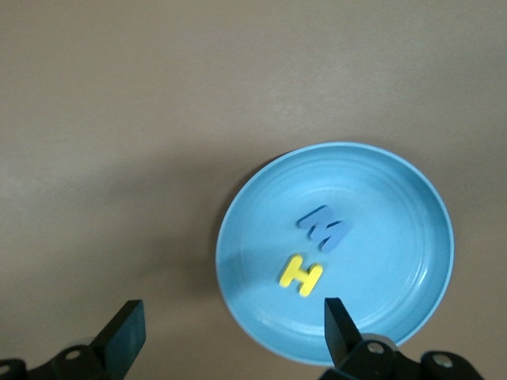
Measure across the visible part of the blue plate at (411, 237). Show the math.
True size ≈ 19.6 cm
Opposite edges: (218, 285), (449, 217)
Apparent size = √((449 − 218)² + (285 − 217)²) = 241 px
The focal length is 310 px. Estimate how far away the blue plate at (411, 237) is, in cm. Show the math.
Distance from the camera = focal length × true size / apparent size = 310 × 19.6 / 241 = 25.2 cm
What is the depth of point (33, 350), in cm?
29.9
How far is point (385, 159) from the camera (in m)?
0.244
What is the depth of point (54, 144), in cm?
26.4
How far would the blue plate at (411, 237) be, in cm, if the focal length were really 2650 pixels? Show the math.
Distance from the camera = focal length × true size / apparent size = 2650 × 19.6 / 241 = 215.5 cm
